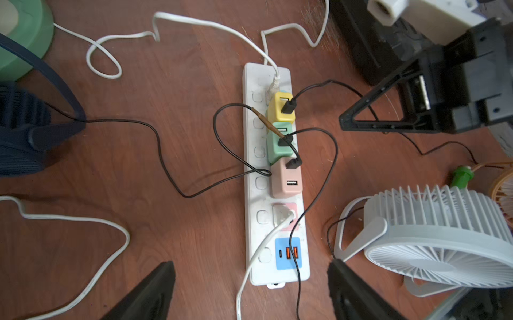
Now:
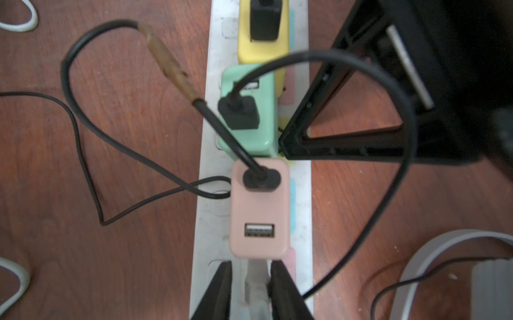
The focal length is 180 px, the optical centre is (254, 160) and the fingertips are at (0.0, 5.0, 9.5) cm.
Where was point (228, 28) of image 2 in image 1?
[256, 97]
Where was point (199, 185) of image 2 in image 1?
[246, 174]
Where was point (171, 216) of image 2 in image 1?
[221, 195]
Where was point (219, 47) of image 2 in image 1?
[250, 104]
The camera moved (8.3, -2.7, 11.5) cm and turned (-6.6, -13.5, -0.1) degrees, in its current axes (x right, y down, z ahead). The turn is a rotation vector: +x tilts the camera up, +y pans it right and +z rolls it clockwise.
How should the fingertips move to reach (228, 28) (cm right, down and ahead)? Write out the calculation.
In image 1: (256, 97)
Lens distortion: small
Without the rotation = (256, 97) rotated by (6.6, 13.5, 0.1) degrees = (301, 70)
Parallax in x = 301 − 228 = 73 px
Pixels from centre = 301 − 254 = 47 px
Depth = (focal length × move right − pixels from centre × move ahead) ÷ parallax = (180 × 8.3 − 47 × 11.5) ÷ 73 = (1494 − 540.5) ÷ 73 = 953.5 ÷ 73 = 13.1 cm
Right of the camera ≈ -1.8 cm
Down from the camera ≈ -9.1 cm
From the fingertips = (right, down, depth) − fingertips = (-1.8, -9.1, 13.1) − (0.0, 5.0, 9.5) = (-1.8, -14.1, 3.6) cm
Would closing now pinch that exact spot? no
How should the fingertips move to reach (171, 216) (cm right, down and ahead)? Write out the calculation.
In image 1: (221, 195)
Lens distortion: small
Without the rotation = (221, 195) rotated by (6.6, 13.5, 0.1) degrees = (264, 173)
Parallax in x = 264 − 171 = 93 px
Pixels from centre = 264 − 254 = 10 px
Depth = (focal length × move right − pixels from centre × move ahead) ÷ parallax = (180 × 8.3 − 10 × 11.5) ÷ 93 = (1494 − 115) ÷ 93 = 1379 ÷ 93 = 14.8 cm
Right of the camera ≈ -6.8 cm
Down from the camera ≈ 4.4 cm
From the fingertips = (right, down, depth) − fingertips = (-6.8, 4.4, 14.8) − (0.0, 5.0, 9.5) = (-6.8, -0.6, 5.3) cm
Would closing now pinch that exact spot? no
